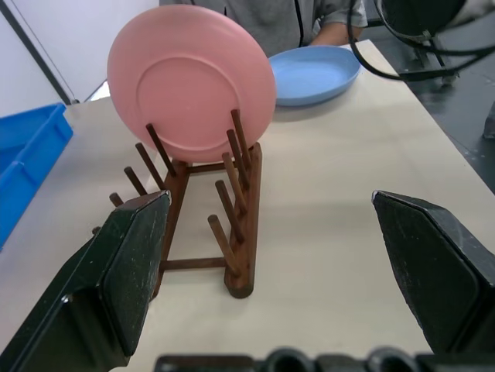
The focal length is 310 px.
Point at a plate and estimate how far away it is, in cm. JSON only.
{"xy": [184, 66], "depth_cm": 29.4}
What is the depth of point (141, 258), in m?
0.077
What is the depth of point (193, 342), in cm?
24.3
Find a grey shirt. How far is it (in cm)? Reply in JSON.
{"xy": [271, 19], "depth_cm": 79.0}
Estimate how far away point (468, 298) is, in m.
0.061
